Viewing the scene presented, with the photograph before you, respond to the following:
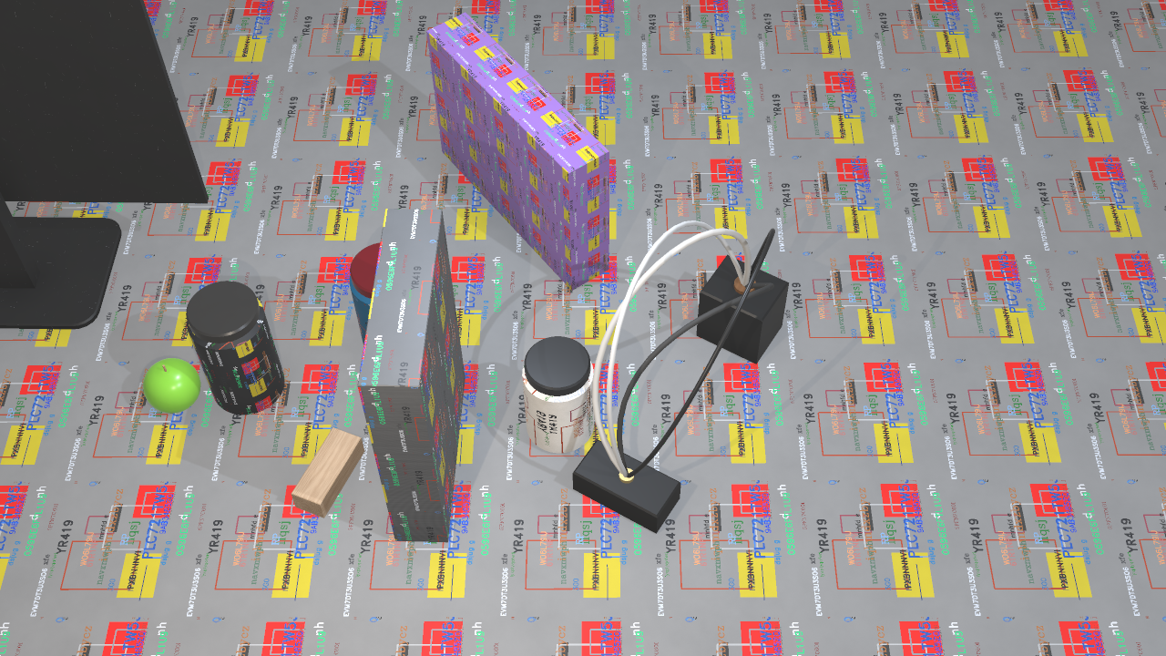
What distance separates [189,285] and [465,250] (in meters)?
0.336

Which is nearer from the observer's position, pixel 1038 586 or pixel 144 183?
pixel 1038 586

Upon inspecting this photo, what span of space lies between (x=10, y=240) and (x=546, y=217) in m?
0.618

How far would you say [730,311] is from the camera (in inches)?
63.38

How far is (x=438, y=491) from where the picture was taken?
1.438 m

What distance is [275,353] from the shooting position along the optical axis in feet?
5.240

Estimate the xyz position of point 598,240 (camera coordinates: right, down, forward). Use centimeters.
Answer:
(1.9, -10.2, 168.9)

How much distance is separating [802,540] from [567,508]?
25.4 cm

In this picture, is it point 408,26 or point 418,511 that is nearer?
point 418,511

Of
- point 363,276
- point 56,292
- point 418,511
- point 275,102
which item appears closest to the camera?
point 418,511

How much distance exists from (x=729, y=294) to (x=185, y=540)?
0.650 meters

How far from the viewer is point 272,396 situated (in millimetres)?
1618

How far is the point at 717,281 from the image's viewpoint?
162.3cm

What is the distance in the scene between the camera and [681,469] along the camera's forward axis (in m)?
1.575

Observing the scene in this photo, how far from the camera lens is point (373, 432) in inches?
53.32

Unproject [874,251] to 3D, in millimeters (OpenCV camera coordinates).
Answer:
(358, -94, 1758)

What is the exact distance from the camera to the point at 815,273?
1.738 m
